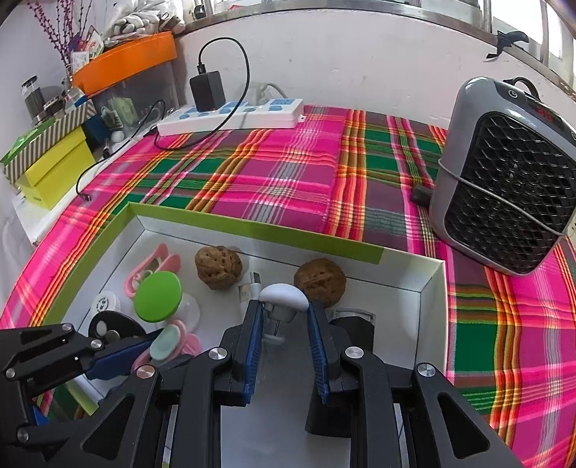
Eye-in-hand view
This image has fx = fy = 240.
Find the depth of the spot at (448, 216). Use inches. about 5.5 in
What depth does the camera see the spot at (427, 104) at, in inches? about 13.2 in
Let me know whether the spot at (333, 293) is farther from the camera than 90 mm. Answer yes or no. yes
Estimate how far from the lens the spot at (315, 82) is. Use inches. about 15.5 in
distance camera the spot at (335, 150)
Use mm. about 265 mm
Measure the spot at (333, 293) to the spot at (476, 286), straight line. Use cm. about 11.6 cm
